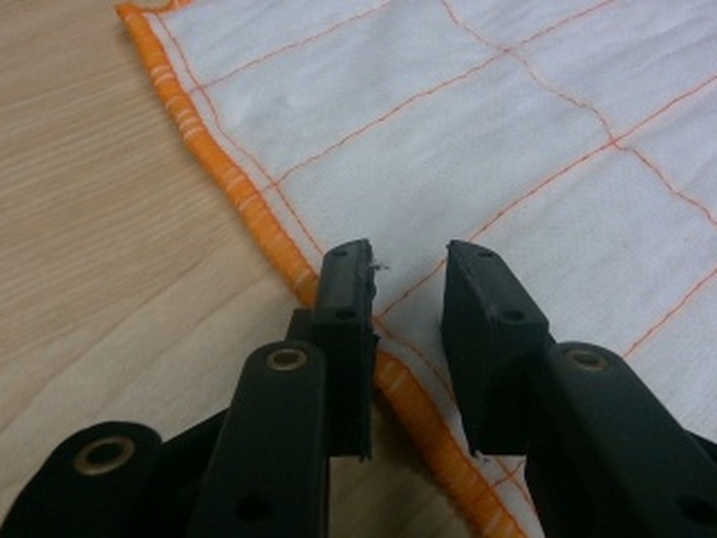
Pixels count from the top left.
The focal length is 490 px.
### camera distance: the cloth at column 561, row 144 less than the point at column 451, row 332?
no

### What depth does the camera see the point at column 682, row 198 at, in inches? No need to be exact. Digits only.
5

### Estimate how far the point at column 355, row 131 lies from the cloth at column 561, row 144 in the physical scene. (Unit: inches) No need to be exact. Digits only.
2

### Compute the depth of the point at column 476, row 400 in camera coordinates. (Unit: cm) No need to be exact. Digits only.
8

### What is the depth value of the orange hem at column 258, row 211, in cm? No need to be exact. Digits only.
13

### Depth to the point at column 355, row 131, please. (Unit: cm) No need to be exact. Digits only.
14

